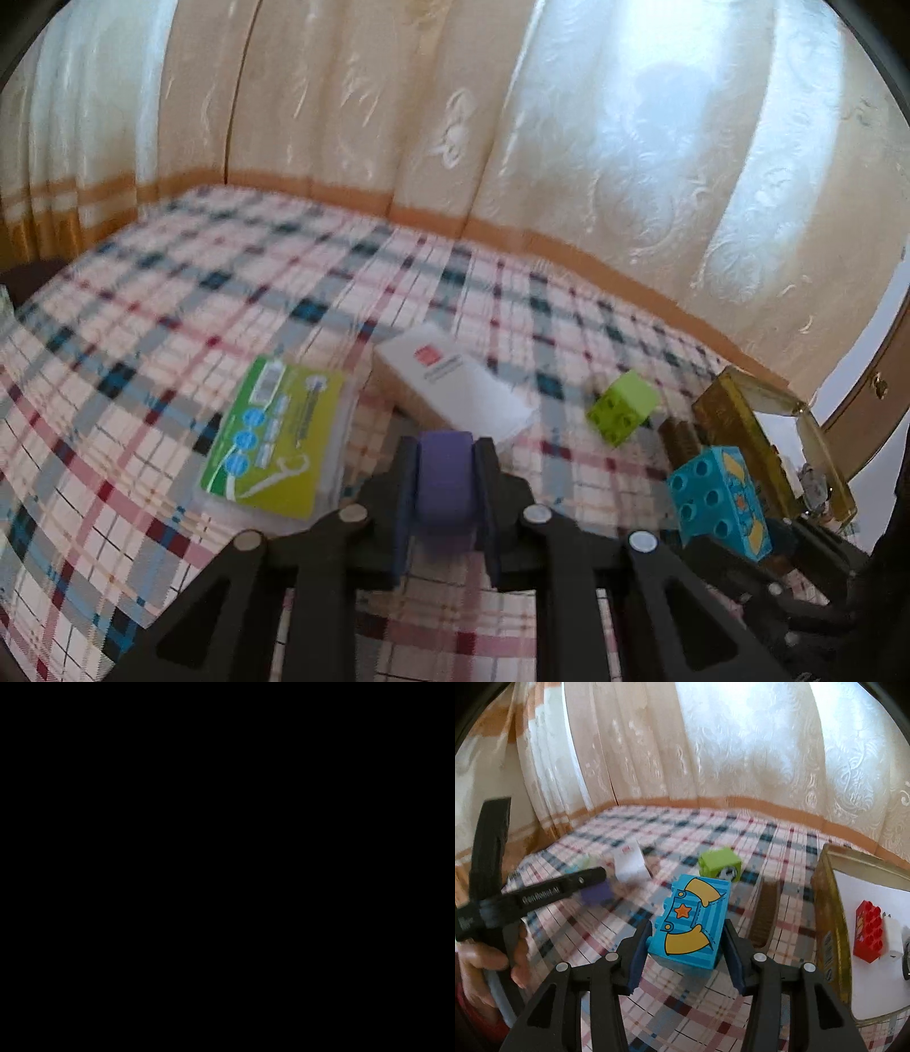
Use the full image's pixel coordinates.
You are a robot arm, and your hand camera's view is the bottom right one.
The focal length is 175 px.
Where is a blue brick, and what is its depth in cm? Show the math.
Pixel: (691, 918)
Edges: (662, 914), (723, 926)
Size in the image = √((723 − 662)² + (926 − 914)²) = 62 px
True size ≈ 3.8 cm
Depth = focal length × true size / size in the image = 175 × 3.8 / 62 = 10.7 cm
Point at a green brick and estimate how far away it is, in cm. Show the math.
Pixel: (721, 864)
Edges: (698, 858), (741, 867)
Size in the image = √((741 − 698)² + (867 − 858)²) = 44 px
True size ≈ 5.0 cm
Depth = focal length × true size / size in the image = 175 × 5.0 / 44 = 19.9 cm
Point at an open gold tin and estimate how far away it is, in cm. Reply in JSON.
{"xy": [830, 909], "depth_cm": 11.3}
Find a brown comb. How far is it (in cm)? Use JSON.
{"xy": [765, 909], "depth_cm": 15.1}
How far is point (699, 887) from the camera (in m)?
0.119
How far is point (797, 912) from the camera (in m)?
0.158
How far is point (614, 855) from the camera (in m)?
0.241
